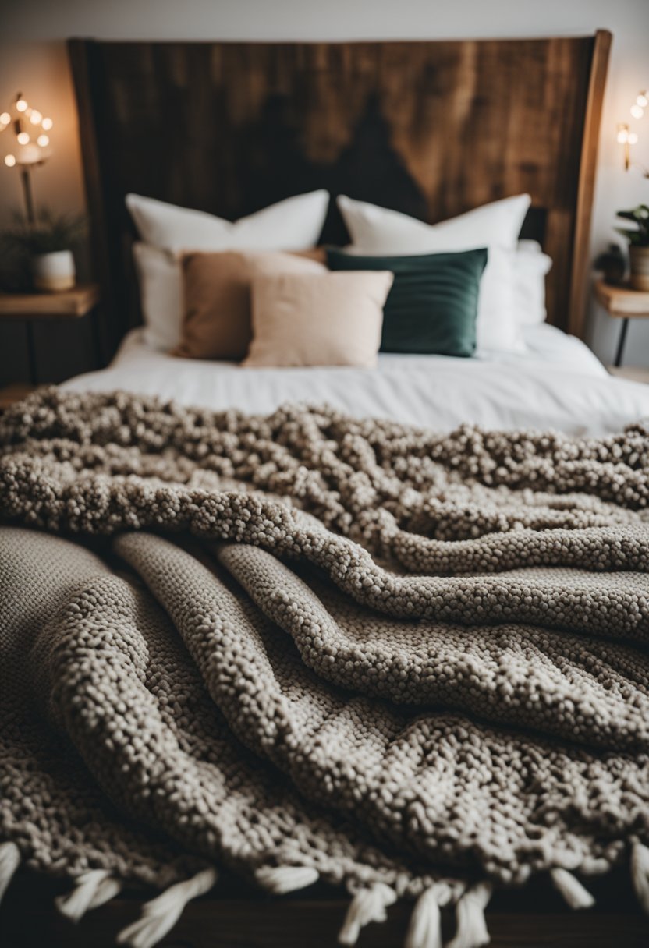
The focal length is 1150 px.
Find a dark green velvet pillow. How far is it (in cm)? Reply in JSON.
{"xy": [425, 298], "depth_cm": 345.4}
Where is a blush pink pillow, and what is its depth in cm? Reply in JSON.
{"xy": [317, 317], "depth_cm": 334.5}
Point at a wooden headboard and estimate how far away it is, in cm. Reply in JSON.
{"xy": [342, 137], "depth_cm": 390.5}
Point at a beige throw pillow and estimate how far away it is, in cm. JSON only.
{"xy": [228, 298], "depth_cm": 349.6}
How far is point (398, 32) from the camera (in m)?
3.87
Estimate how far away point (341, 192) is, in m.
3.96
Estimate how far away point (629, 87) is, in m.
3.89
